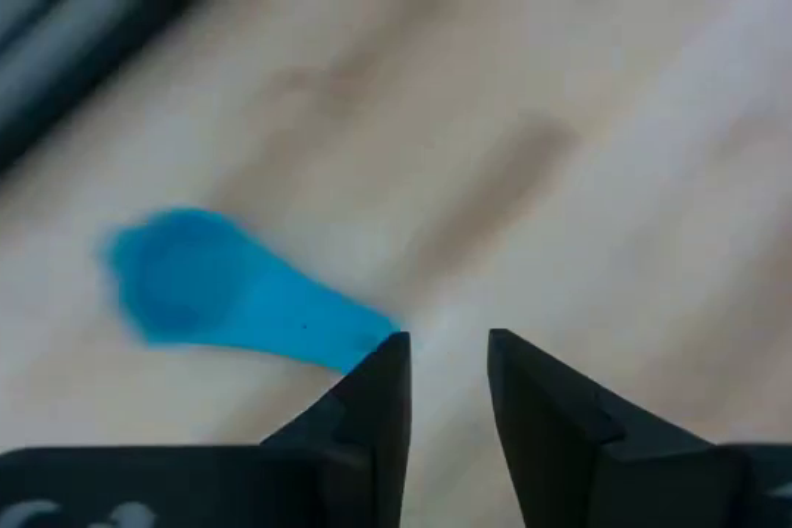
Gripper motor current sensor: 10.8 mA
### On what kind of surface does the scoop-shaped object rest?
A pale surface with brown streaks.

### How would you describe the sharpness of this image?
Blurry and out of focus.

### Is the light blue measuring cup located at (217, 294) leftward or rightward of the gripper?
left

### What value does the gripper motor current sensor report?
The gripper motor current sensor reports 10.8 mA.

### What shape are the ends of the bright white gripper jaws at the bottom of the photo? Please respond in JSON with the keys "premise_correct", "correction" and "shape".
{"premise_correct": false, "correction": "The gripper jaws are black, not white.", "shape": "tapered"}

